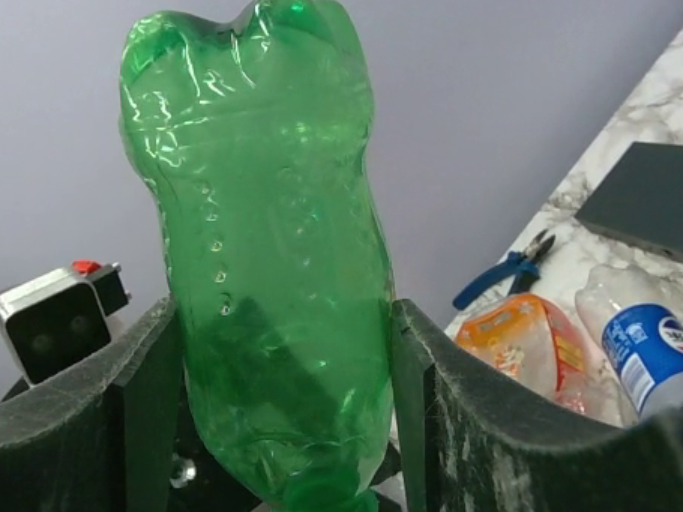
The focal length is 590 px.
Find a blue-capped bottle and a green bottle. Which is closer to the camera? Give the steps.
Blue-capped bottle: pixel (665, 371), depth ≈ 36.8 cm
Green bottle: pixel (248, 111), depth ≈ 13.1 cm
Depths: 13.1 < 36.8
Answer: green bottle
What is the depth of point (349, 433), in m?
0.145
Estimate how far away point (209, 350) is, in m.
0.140
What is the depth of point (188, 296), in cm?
13.9
